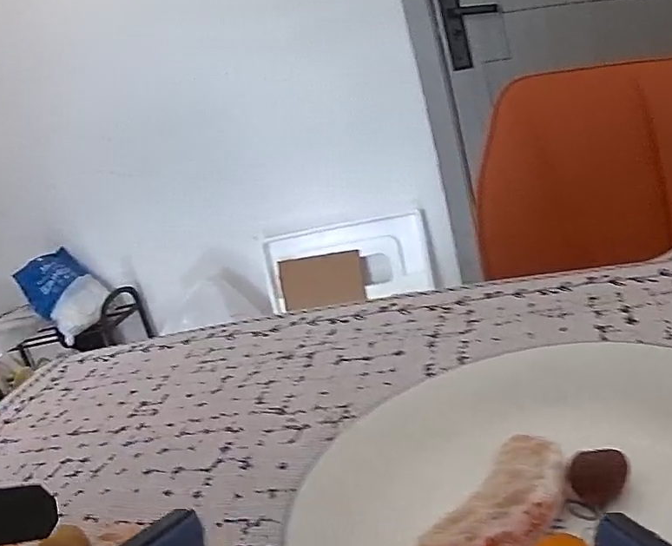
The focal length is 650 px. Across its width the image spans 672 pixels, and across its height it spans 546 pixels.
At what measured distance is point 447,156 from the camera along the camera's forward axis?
1649 mm

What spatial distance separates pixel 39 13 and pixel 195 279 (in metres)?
1.025

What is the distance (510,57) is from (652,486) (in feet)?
4.868

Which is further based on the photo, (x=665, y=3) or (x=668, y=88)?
(x=665, y=3)

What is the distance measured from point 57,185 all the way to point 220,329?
166.7 centimetres

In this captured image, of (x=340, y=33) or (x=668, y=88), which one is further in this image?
(x=340, y=33)

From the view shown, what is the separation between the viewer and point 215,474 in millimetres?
334

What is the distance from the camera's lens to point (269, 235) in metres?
1.860

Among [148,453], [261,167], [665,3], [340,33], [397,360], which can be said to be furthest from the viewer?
[261,167]

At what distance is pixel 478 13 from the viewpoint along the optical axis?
1.519m

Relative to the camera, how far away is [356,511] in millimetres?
246

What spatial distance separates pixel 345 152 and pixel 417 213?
9.97 inches

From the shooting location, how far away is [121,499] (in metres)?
0.332

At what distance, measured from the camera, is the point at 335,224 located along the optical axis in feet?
5.902

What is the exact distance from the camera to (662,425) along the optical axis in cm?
24.8

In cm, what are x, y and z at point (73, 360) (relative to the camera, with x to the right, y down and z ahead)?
(-27.0, 8.2, 62.3)

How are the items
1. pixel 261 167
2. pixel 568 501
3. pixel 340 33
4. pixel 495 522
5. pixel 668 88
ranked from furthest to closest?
pixel 261 167 > pixel 340 33 > pixel 668 88 > pixel 568 501 > pixel 495 522

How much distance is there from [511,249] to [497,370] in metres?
0.394

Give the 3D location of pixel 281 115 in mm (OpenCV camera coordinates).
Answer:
(-152, -435, 1746)

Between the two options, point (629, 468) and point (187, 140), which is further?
point (187, 140)

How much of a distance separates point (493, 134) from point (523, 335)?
37.8 centimetres

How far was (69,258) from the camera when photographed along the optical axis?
2021 millimetres

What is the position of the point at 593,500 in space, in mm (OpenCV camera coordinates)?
(100, 87, 226)
